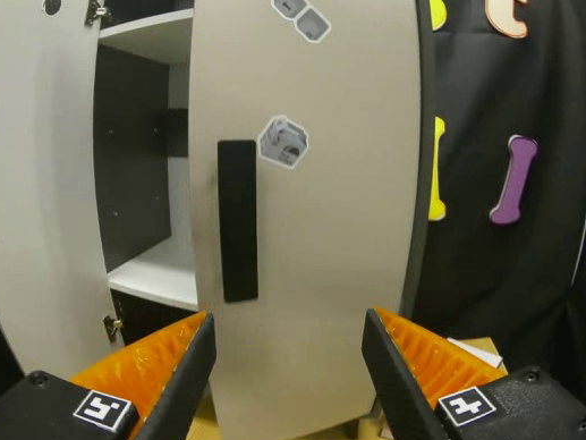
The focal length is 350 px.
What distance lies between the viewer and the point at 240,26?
0.23 m

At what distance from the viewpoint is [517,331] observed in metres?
0.91

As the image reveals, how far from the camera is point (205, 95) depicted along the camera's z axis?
239mm

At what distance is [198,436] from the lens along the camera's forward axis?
49.3cm

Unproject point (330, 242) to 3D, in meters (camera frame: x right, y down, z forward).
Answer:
(0.035, 0.024, 0.320)

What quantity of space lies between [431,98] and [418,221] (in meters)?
0.15

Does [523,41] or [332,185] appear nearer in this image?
[332,185]

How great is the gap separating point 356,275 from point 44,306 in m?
0.44

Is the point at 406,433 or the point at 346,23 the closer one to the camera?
the point at 406,433

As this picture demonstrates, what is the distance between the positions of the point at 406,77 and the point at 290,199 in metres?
0.19

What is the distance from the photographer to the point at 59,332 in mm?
412

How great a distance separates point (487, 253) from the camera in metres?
0.88

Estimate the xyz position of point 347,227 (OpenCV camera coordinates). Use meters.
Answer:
(0.051, 0.008, 0.324)

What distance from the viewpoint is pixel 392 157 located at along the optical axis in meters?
0.33

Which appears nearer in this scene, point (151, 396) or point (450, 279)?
point (151, 396)

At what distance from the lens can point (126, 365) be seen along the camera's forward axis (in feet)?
0.32

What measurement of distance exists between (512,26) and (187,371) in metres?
1.13

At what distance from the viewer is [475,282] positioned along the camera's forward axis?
90.7 centimetres

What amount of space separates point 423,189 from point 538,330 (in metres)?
1.02

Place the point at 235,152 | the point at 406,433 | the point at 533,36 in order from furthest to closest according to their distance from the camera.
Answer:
the point at 533,36 → the point at 235,152 → the point at 406,433

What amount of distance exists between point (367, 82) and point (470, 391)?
0.30 metres

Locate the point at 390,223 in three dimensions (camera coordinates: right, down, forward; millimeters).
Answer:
(101, 6, 347)

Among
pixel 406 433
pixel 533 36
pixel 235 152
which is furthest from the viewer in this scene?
pixel 533 36
